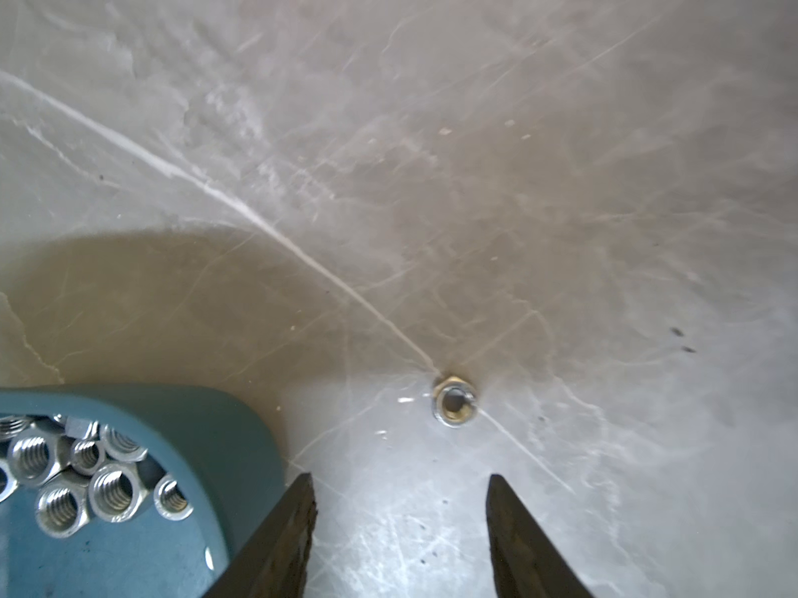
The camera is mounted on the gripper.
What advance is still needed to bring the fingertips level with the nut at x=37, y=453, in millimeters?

45 millimeters more.

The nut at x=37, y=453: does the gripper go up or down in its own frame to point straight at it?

Shift down.

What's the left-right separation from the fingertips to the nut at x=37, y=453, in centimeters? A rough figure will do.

From here, 16 centimeters left.

